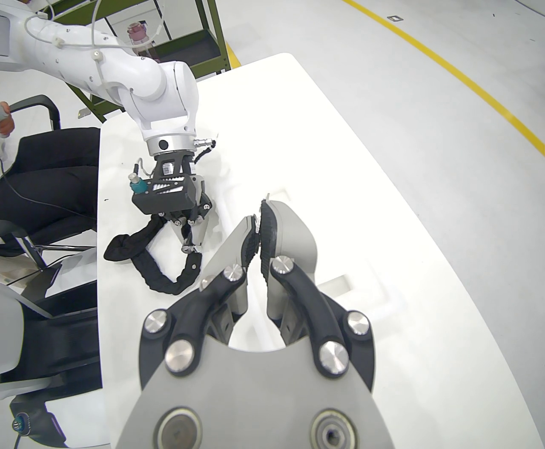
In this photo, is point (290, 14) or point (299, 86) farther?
point (290, 14)

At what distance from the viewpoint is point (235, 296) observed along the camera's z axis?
85mm

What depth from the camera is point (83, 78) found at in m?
0.26

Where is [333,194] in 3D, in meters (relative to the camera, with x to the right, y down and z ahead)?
(0.132, -0.043, 0.383)

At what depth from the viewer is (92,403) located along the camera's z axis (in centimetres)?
49.2

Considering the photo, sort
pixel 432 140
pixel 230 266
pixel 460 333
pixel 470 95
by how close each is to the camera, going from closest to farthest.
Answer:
pixel 230 266 < pixel 460 333 < pixel 432 140 < pixel 470 95

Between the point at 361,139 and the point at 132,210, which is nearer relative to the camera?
the point at 132,210

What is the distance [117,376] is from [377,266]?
1.503 ft

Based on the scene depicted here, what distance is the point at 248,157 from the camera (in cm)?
45.0

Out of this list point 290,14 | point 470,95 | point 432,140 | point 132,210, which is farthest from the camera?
point 290,14

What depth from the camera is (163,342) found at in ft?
0.22

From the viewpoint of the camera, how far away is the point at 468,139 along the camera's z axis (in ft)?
3.56

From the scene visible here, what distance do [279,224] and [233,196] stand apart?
323 millimetres

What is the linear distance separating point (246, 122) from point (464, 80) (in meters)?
1.83

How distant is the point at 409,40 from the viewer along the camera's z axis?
4.986ft

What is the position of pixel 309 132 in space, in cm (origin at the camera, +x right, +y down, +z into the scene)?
(10.3, -19.2, 45.4)

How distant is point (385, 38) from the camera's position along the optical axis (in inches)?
61.24

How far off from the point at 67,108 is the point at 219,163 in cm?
215.7

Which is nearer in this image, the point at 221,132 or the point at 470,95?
the point at 221,132

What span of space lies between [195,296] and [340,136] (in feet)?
1.50

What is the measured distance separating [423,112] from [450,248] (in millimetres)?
886

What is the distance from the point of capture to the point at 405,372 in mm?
265

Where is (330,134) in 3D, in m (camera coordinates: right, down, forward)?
(0.147, -0.183, 0.443)
